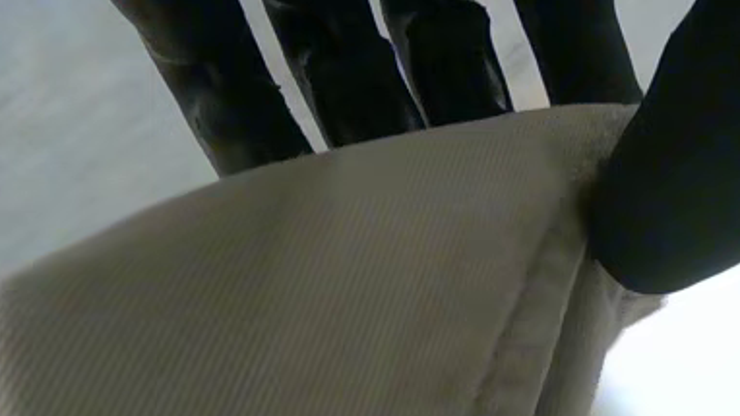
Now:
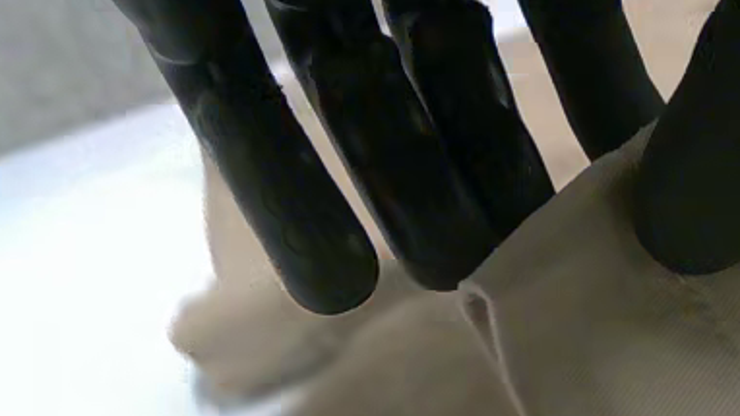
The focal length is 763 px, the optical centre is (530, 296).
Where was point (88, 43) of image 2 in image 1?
out of view
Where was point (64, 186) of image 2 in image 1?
out of view
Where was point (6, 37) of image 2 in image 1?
out of view
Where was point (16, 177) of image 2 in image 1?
out of view
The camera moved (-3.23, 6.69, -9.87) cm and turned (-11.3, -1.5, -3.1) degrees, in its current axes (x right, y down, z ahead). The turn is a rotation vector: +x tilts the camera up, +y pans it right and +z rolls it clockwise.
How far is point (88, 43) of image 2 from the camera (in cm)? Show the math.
In image 1: out of view, so can't triangulate
Depth by eye ≈ 57.1 cm
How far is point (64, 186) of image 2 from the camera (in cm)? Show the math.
In image 1: out of view, so can't triangulate
Depth by eye ≈ 52.1 cm
